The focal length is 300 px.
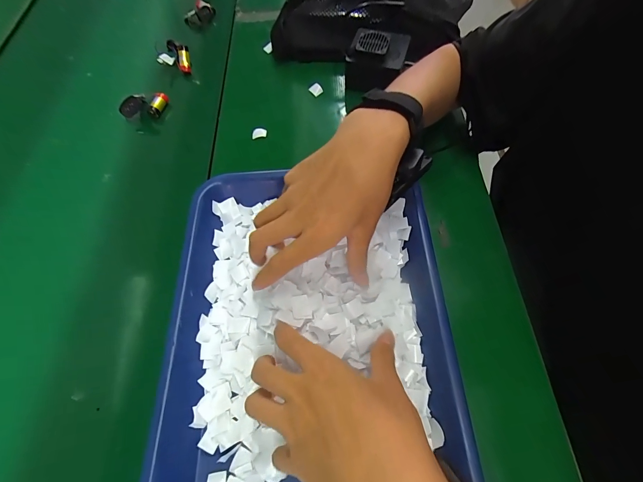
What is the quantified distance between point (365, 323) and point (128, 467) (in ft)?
2.26

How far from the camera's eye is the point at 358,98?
1.491ft

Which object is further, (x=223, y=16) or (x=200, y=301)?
(x=223, y=16)

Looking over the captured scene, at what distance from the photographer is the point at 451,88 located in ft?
1.07

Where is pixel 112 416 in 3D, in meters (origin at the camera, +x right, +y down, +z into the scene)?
(-0.461, 0.387, 0.667)

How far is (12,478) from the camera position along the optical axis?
1.800 ft

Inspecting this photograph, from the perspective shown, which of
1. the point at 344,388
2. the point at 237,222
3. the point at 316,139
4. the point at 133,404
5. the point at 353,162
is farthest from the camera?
the point at 133,404

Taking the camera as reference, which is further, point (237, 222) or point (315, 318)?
point (237, 222)

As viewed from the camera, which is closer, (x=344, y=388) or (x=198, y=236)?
(x=344, y=388)

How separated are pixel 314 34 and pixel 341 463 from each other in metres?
0.53

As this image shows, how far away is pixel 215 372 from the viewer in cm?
28.1

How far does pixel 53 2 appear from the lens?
0.63 m

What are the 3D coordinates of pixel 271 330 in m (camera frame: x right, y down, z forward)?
(-0.048, 0.086, 0.290)

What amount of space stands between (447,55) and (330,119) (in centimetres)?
29.6

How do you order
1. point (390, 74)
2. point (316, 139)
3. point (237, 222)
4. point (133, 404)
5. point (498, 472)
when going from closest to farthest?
point (498, 472)
point (237, 222)
point (390, 74)
point (316, 139)
point (133, 404)

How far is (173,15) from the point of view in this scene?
86.5 cm

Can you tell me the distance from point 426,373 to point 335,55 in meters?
0.47

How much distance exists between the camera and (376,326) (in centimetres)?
27.4

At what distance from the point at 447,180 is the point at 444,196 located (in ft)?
0.07

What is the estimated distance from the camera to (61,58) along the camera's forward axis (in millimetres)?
725

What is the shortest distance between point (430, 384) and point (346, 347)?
3.07 inches

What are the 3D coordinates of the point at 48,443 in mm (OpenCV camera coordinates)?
(-539, 401, 599)

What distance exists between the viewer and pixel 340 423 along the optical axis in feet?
0.54
